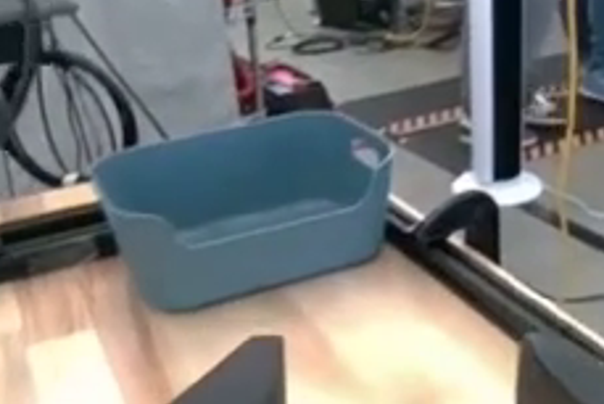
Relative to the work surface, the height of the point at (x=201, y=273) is 0.03 m.
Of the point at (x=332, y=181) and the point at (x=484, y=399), the point at (x=332, y=181) is higher.
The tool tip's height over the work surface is 0.22 m.
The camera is 0.29 m above the work surface.
